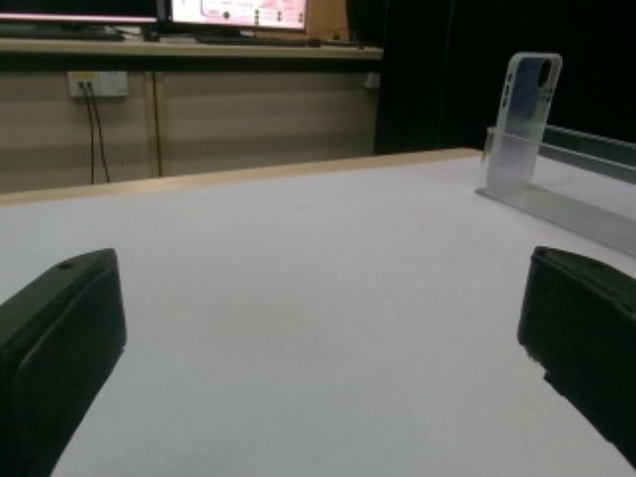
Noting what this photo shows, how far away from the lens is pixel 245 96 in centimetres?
160.9

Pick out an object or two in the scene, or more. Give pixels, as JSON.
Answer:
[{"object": "clear phone case", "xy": [525, 120]}, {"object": "long clear plastic tray", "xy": [613, 205]}]

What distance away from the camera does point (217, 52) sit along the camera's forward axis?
115.9cm

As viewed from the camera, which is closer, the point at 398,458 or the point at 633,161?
the point at 398,458

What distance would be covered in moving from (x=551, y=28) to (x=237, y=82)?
0.98 metres

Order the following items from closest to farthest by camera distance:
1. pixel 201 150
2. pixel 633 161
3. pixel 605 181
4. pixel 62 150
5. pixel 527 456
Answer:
1. pixel 527 456
2. pixel 605 181
3. pixel 633 161
4. pixel 62 150
5. pixel 201 150

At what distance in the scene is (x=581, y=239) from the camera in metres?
0.42

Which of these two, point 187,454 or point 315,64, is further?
point 315,64

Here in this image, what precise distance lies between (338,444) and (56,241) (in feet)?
0.87

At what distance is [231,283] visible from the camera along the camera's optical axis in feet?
0.98

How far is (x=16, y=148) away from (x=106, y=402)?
1351 millimetres

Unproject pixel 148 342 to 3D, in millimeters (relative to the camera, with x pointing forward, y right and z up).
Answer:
(237, -97, -59)

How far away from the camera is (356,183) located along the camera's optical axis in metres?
0.49

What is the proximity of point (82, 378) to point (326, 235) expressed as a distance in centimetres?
31.1

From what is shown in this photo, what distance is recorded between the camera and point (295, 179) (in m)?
0.48

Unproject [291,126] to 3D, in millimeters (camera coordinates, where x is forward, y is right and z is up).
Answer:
(1790, -115, 466)

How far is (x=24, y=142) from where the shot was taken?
4.023ft

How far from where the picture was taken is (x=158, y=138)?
4.854 feet
